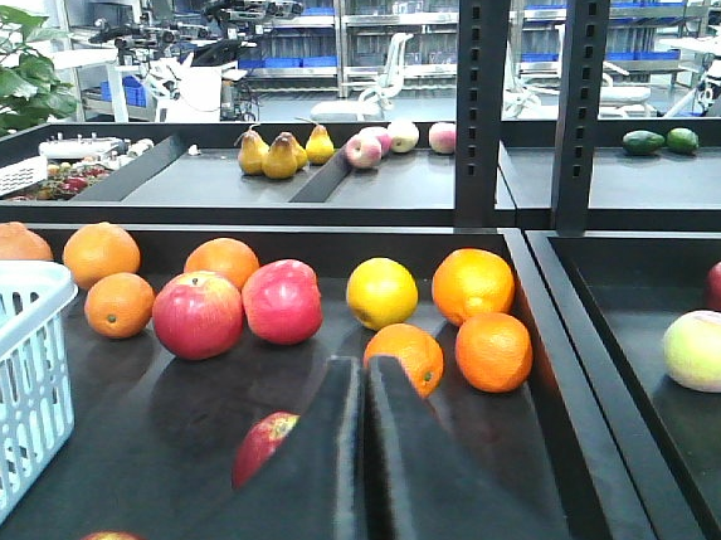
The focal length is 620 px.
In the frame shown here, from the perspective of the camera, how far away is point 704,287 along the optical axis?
80.5 centimetres

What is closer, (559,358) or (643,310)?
(559,358)

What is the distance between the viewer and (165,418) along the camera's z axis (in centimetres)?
58.7

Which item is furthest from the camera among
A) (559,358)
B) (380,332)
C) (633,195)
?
(633,195)

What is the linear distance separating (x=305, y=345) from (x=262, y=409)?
12.2 cm

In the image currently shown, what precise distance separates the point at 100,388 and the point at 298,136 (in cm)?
103.9

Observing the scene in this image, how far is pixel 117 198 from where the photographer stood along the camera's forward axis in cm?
122.7

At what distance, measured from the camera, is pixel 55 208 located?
0.994 m

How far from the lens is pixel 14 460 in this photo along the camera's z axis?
462 mm

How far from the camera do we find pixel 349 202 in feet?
3.857

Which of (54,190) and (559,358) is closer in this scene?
(559,358)

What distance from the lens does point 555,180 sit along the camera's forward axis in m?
0.832

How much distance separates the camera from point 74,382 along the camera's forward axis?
25.51 inches

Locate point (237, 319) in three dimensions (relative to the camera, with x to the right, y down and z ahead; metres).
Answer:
(-0.132, 0.053, 0.667)

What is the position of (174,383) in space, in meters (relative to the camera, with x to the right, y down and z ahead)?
(-0.190, 0.115, 0.641)

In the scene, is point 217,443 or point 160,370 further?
point 160,370

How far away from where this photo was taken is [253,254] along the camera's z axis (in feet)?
2.585

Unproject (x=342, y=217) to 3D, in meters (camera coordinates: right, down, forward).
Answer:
(-0.027, -0.080, 0.942)

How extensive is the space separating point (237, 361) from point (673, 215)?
0.632m

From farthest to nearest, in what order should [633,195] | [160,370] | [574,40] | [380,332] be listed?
[633,195], [574,40], [160,370], [380,332]

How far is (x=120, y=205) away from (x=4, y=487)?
603 millimetres

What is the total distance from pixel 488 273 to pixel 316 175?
1.954 ft

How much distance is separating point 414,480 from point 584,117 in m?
0.775
